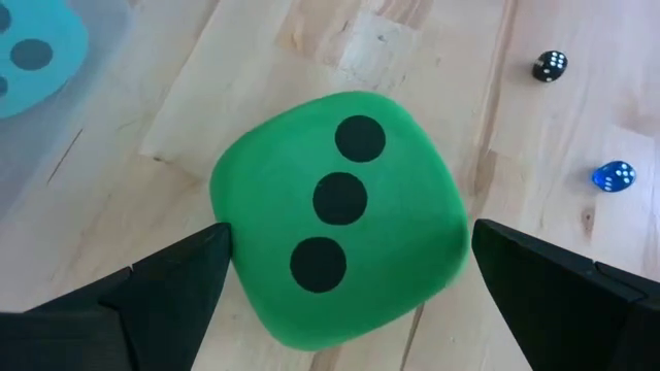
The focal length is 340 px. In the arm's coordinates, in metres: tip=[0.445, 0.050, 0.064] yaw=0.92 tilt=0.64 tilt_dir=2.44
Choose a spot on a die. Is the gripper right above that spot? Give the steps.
Die: pixel (340, 215)
Where the gripper would land: (360, 240)
Error right in the picture ~ -0.006 m
Error up in the picture ~ 0.007 m
Picture right, in the arm's axes = (cos(yaw), sin(yaw)) = (cos(0.92), sin(0.92)) = (0.606, 0.796)
Picture up, in the arm's axes = (-sin(yaw), cos(yaw)) = (-0.796, 0.606)
Move = error right * picture right + error up * picture up = -0.006 * (0.606, 0.796) + 0.007 * (-0.796, 0.606) = (-0.009, -0.001) m
New position = tip + move = (0.445, 0.050) + (-0.009, -0.001) = (0.436, 0.049) m
Distance to move = sqrt((-0.009)**2 + (-0.001)**2) = 0.009 m
Lined up (within 0.02 m)? 0.009 < 0.02, so yes
